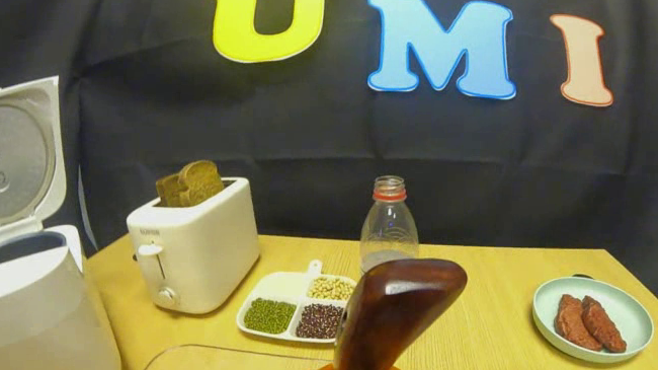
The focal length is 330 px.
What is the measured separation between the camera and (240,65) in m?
0.740

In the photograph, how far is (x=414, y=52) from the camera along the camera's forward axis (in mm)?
675

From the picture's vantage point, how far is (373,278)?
0.080 metres

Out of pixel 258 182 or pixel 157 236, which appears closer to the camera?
pixel 157 236

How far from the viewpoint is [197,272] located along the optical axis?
0.400 m

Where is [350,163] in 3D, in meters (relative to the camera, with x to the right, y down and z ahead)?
(0.049, -0.056, 0.749)

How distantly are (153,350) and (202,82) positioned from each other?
69.1cm

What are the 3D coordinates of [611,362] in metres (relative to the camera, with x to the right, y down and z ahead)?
(0.350, 0.234, 0.226)

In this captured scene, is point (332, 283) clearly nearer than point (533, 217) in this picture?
Yes

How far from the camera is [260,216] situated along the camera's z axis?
0.813m

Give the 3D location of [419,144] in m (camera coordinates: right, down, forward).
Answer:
(0.200, -0.106, 0.710)

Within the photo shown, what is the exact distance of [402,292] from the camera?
0.075m

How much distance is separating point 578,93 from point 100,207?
1.407 metres

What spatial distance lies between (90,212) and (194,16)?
2.501 ft

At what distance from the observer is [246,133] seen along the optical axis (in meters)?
0.774

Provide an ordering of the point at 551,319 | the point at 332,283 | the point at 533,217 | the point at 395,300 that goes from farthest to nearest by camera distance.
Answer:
the point at 533,217 → the point at 332,283 → the point at 551,319 → the point at 395,300

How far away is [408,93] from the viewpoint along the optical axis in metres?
0.695

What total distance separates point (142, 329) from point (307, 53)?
2.321 feet

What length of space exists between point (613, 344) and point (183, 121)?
3.290 feet

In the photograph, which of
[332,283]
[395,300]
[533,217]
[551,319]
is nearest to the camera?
[395,300]

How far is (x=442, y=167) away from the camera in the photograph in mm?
706

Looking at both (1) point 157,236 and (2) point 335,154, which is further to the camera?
(2) point 335,154

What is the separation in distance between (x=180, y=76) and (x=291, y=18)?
324 millimetres
